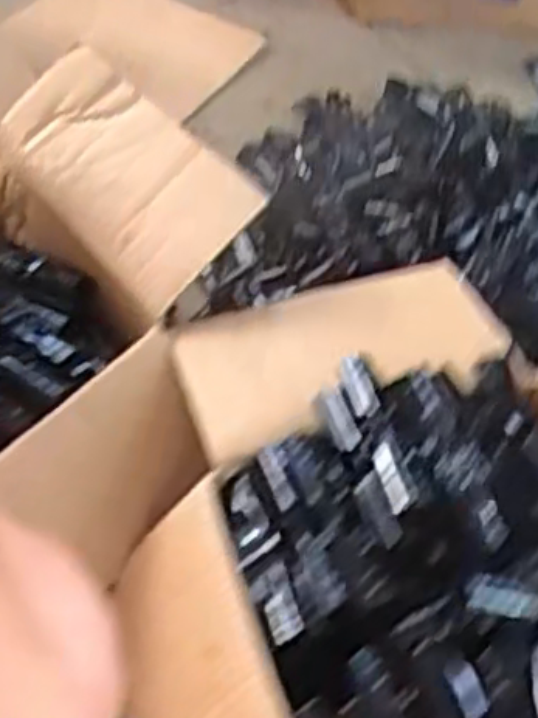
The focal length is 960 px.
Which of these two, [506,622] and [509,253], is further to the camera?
[509,253]

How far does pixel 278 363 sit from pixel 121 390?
12.8cm

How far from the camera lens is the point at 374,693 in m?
0.630

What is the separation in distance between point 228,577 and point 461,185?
500mm

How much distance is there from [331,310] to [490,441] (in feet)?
0.539

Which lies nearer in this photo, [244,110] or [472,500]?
[472,500]

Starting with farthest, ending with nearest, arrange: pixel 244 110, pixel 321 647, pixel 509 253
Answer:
pixel 244 110 > pixel 509 253 > pixel 321 647

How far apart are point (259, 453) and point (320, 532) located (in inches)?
3.03

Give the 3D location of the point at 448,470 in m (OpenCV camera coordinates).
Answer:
(0.123, 0.073, 0.676)

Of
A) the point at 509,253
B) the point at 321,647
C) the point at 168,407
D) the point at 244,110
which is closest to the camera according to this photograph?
the point at 321,647

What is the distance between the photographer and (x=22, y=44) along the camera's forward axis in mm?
1230

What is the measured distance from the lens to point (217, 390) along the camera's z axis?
0.762 m

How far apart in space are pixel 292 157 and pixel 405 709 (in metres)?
0.597

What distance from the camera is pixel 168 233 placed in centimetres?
78.9

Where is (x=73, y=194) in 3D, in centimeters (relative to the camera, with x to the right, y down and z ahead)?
(-17.1, -14.4, 83.8)

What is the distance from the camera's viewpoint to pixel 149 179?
814 millimetres

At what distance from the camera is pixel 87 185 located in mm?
834

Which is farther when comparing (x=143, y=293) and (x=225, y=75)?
(x=225, y=75)

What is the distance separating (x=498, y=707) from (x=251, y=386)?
27.7 centimetres

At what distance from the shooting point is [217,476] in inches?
28.34

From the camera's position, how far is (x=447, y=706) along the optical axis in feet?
2.028

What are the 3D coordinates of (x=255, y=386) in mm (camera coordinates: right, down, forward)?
(-10, 19, 759)

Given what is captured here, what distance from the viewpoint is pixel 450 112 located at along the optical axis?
1048 mm
